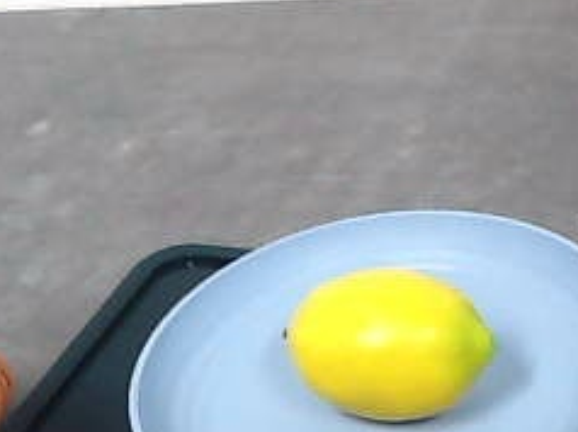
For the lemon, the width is 3.0 inches.
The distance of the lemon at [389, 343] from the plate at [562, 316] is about 3.6 inches.
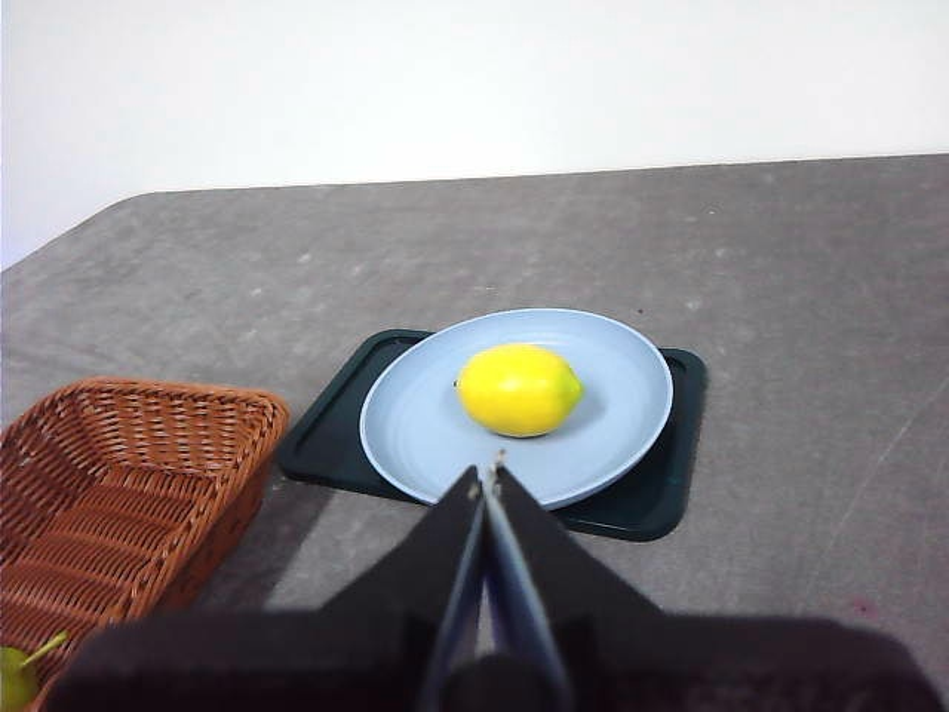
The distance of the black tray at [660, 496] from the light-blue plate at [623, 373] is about 3.9 inches.
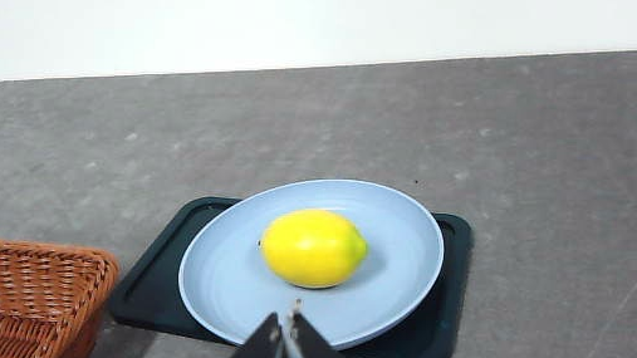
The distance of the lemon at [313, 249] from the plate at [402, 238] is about 3.6 inches.
